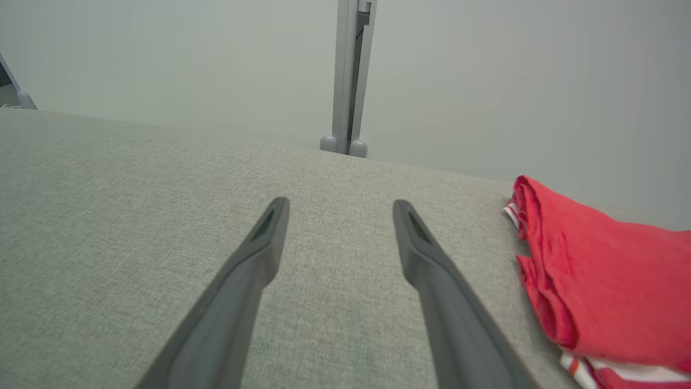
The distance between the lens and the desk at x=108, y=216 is 7.6 inches.
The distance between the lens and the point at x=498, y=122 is 20.0 inches.
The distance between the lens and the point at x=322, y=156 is 12.6 inches.
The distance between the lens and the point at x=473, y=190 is 10.9 inches.
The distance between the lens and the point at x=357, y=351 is 5.3 inches.
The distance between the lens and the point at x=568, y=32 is 15.8 inches.
